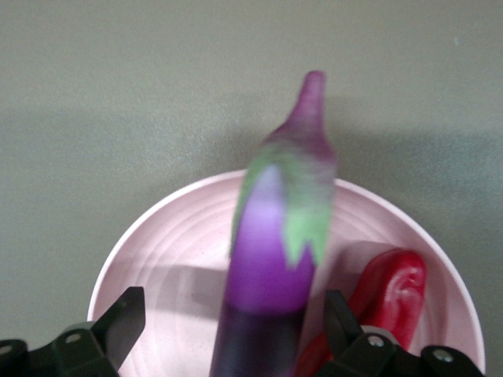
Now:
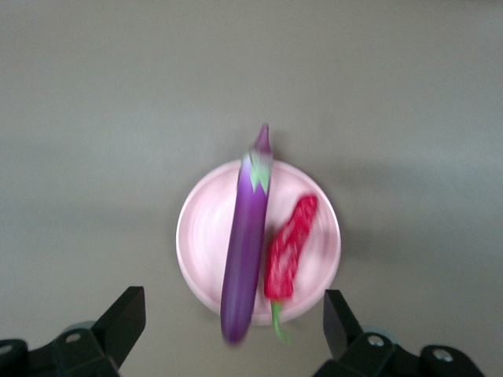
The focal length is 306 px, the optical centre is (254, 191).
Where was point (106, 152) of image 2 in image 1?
out of view
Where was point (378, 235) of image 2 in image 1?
out of view
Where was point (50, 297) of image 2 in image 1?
out of view
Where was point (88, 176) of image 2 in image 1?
out of view
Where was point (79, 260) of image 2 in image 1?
out of view
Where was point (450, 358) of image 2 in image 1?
on the gripper
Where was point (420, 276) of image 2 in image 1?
out of view
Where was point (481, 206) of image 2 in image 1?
out of view
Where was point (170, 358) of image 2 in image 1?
out of view
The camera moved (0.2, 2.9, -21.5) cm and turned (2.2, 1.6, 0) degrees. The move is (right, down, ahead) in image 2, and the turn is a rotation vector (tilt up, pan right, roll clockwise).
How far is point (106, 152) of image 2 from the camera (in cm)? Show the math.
Match in image 1: out of view, so can't triangulate
Estimated depth: about 39.8 cm
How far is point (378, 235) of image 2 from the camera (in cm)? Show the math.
Match in image 1: out of view, so can't triangulate
Estimated depth: about 37.8 cm
